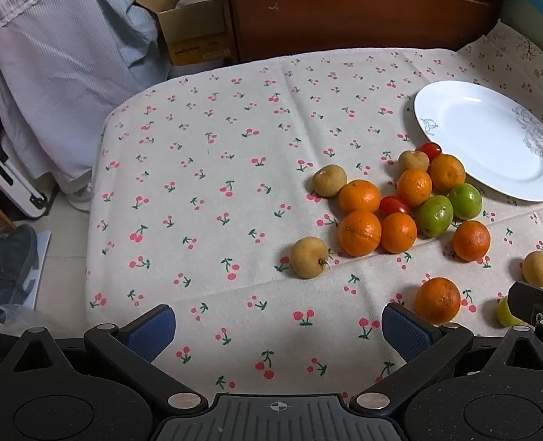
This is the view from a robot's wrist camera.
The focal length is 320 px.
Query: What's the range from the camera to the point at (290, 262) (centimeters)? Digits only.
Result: 23.5
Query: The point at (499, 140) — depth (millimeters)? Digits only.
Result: 294
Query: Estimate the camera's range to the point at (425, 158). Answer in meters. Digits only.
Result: 0.257
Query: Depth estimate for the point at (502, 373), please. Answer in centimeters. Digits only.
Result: 5.8
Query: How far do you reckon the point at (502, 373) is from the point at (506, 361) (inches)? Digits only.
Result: 0.3
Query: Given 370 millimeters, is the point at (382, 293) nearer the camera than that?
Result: Yes
